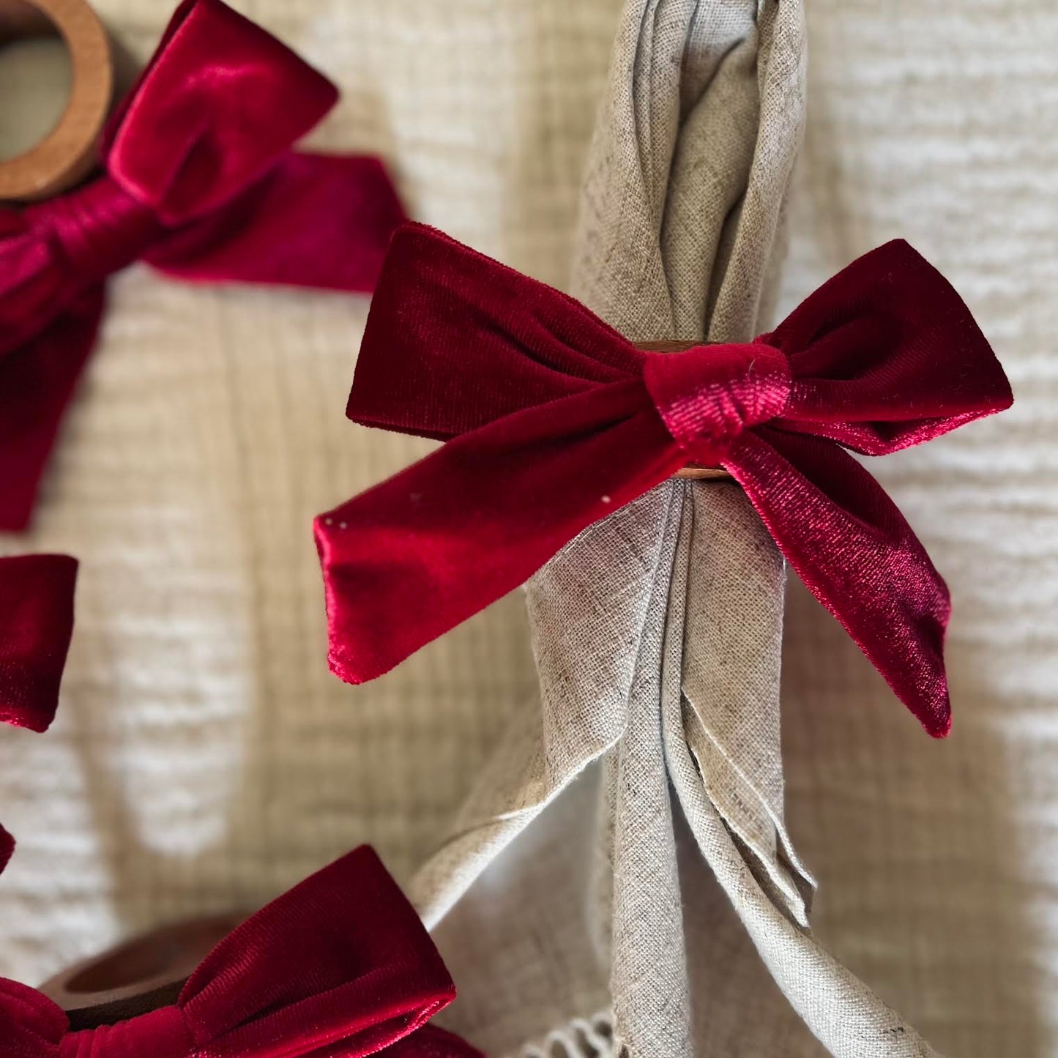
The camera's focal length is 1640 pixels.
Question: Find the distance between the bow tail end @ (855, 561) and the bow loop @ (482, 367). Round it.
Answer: It's about 7 centimeters.

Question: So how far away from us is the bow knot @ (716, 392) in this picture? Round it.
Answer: 26 centimeters from the camera.

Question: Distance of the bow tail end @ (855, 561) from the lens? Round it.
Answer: It's about 28 centimeters away.

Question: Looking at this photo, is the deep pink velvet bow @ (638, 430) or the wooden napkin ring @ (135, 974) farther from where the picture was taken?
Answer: The wooden napkin ring is the more distant one.

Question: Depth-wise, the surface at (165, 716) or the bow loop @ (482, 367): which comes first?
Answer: The bow loop @ (482, 367) is the nearer one.

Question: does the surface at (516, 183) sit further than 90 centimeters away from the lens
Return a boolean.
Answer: False

